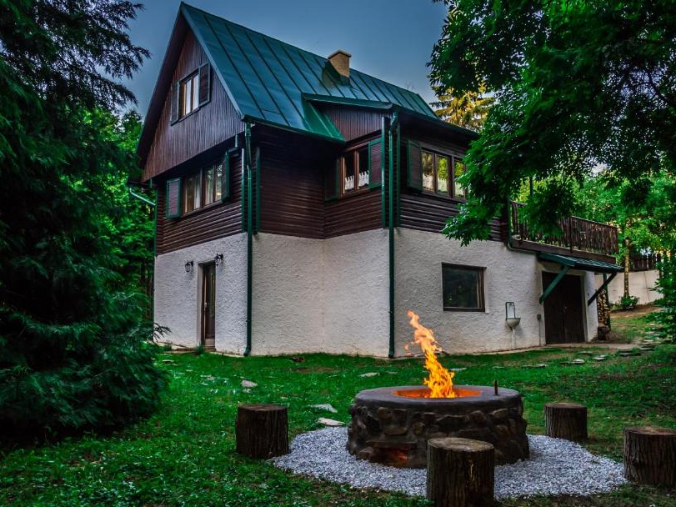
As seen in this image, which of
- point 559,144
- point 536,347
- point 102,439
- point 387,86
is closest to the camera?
point 102,439

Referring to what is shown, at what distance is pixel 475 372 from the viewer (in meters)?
10.7

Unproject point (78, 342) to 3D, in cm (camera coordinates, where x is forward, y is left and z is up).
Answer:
(574, 262, -90)

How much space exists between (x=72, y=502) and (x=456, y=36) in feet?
25.2

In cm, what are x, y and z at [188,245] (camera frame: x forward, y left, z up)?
(1602, 426, 23)

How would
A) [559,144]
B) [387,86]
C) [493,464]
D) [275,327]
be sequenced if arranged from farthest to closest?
[387,86]
[275,327]
[559,144]
[493,464]

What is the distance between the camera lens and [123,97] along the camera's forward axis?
23.2 ft

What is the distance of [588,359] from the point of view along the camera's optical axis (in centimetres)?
1236

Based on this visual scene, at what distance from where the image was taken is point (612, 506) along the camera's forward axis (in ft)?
12.2

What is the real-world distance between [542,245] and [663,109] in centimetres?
1079

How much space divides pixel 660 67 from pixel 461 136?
840 centimetres

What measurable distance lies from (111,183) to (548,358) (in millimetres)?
18279

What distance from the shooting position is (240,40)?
16699mm

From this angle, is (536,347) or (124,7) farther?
(536,347)

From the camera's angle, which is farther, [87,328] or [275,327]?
[275,327]

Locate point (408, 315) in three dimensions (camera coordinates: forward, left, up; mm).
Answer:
(12941, -1670, -1473)

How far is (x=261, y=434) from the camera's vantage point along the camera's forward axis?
16.4 ft

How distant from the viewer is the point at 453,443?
394 cm

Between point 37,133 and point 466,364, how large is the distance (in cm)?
952

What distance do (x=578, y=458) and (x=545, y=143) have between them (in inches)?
148

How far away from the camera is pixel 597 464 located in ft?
15.3

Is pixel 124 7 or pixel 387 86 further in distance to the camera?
pixel 387 86

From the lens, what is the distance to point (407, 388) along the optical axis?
563 cm
